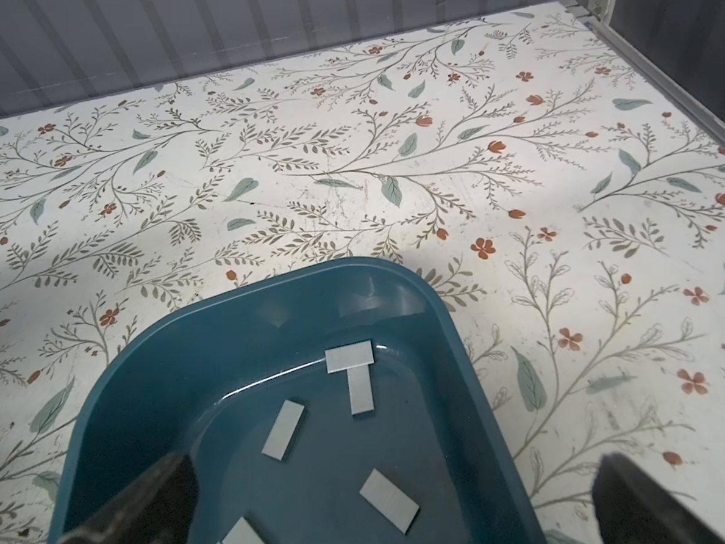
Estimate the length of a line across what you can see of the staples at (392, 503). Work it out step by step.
Actual span ≈ 2.7 cm
Opposite edges: (366, 481), (412, 520)
Span in pixels = sqrt((412 - 366)^2 + (520 - 481)^2) = 60 px
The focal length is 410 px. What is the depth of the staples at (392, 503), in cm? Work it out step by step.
Depth = focal length * actual span / span in pixels = 410 * 2.7 / 60 = 18.4 cm
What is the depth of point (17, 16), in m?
0.447
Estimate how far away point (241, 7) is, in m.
0.483
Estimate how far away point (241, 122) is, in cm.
41.5
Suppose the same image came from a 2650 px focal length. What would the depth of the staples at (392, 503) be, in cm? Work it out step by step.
Depth = focal length * actual span / span in pixels = 2650 * 2.7 / 60 = 119.3 cm
